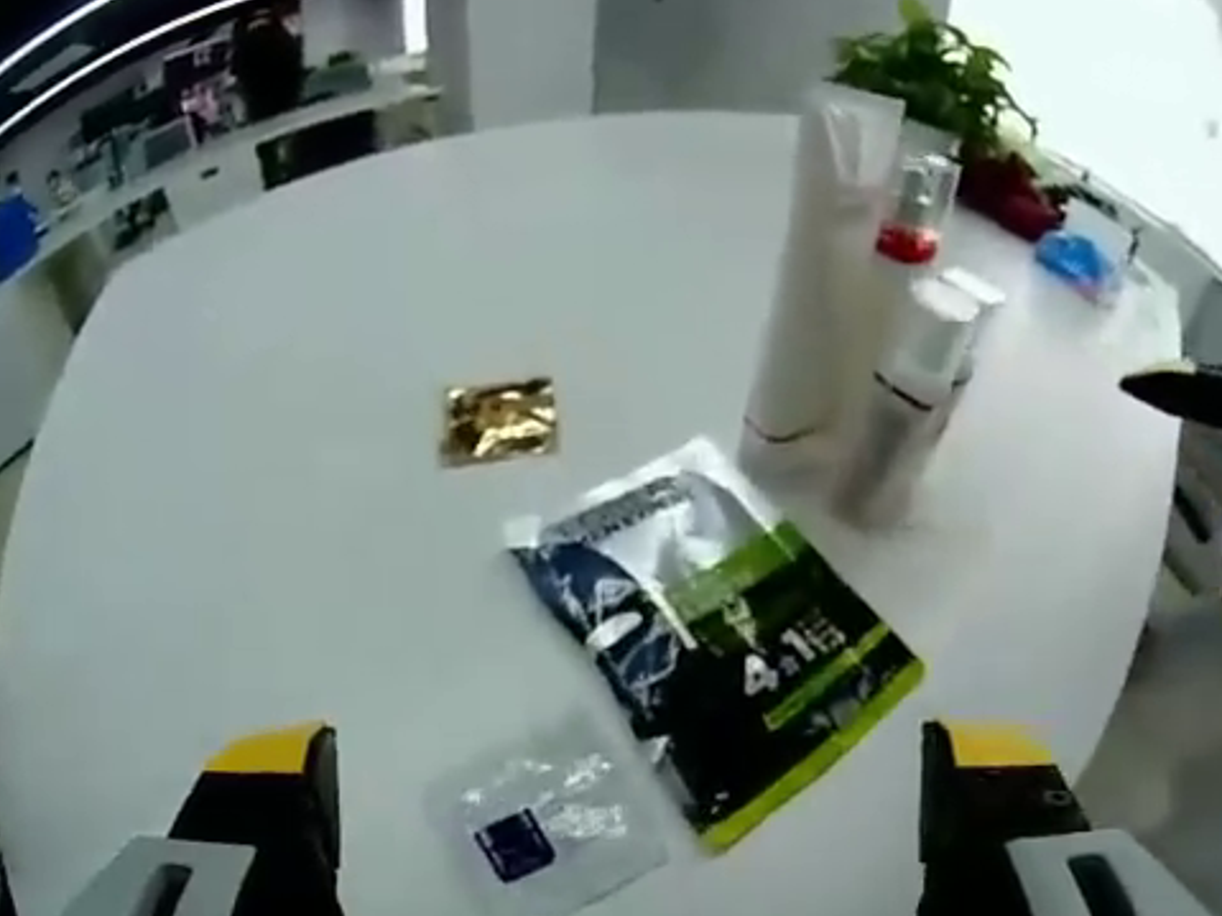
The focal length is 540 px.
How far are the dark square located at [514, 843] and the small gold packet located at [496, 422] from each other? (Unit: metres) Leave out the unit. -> 0.208
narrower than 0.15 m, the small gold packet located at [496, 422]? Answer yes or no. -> yes
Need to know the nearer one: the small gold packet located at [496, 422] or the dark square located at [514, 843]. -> dark square
